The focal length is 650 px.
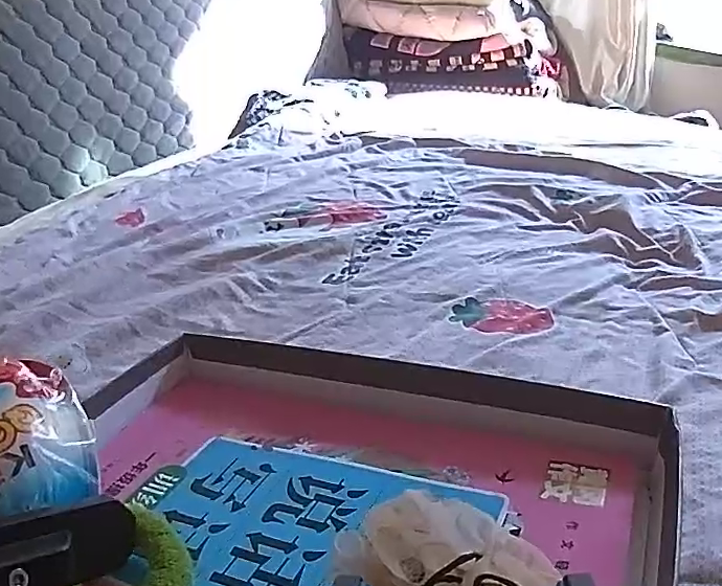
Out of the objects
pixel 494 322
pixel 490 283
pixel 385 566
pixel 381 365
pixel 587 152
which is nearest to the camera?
pixel 385 566

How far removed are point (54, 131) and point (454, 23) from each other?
126.5 cm

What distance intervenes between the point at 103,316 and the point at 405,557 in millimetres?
380

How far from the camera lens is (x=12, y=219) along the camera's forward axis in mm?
869

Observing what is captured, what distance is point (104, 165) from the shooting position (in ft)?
3.438

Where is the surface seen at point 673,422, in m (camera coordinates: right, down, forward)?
(0.148, 0.058, 0.276)

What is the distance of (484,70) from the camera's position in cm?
184.7

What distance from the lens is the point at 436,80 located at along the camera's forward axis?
189.0 centimetres

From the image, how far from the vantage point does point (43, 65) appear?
910 mm

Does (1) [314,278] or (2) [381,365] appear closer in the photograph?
(2) [381,365]

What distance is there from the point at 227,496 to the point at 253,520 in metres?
0.026

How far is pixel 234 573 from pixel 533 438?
167 mm

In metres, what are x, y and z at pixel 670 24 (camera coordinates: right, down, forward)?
(1.486, -1.464, 2.840)

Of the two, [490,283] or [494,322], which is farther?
[490,283]

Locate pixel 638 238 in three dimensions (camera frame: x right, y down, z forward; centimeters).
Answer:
(27.4, -6.3, 60.3)

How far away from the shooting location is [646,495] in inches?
10.44

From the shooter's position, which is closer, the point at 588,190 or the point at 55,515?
the point at 55,515

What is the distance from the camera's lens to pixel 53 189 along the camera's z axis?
3.101ft

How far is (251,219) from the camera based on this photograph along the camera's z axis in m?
0.666

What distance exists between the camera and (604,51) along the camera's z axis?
7.620ft

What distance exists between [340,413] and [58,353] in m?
0.224

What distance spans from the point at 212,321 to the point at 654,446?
0.328 m

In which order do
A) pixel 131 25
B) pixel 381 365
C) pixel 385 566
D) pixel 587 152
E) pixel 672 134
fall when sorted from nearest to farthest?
pixel 385 566 → pixel 381 365 → pixel 587 152 → pixel 131 25 → pixel 672 134
